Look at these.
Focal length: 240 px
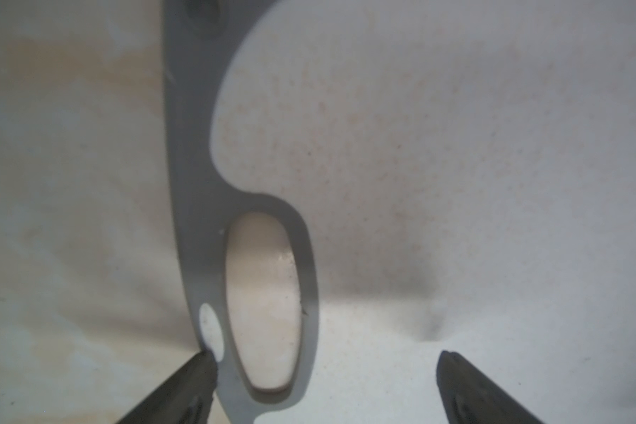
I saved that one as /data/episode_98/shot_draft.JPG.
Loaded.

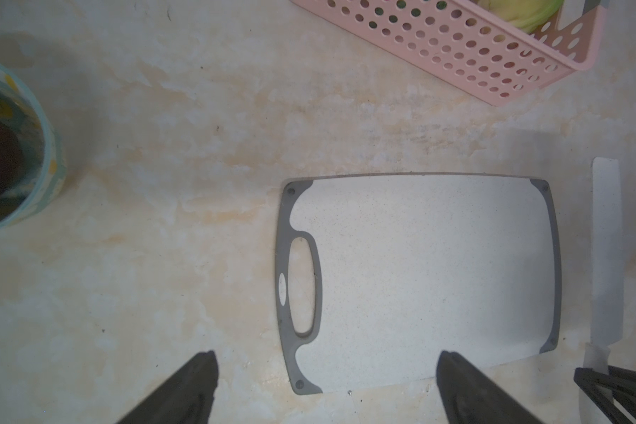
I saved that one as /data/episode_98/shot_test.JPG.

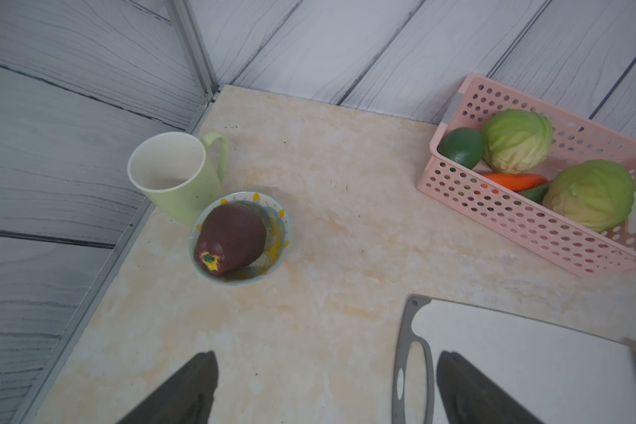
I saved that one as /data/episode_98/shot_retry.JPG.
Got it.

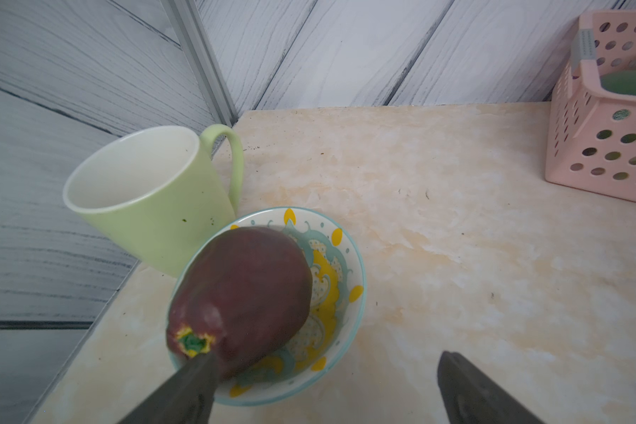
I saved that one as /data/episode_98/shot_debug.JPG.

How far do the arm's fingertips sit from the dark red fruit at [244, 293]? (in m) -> 0.04
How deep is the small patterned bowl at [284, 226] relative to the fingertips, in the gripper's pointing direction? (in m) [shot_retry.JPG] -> 0.20
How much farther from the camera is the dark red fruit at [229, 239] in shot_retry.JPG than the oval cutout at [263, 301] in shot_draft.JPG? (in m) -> 0.17
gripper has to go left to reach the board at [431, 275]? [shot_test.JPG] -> no
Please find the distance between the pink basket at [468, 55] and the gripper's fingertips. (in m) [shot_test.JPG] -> 0.28
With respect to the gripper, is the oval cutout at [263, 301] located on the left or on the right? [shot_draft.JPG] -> left
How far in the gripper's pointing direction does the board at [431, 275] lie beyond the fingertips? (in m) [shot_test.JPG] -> 0.14
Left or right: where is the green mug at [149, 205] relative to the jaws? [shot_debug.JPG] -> left
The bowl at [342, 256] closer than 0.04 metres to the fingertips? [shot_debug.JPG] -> no
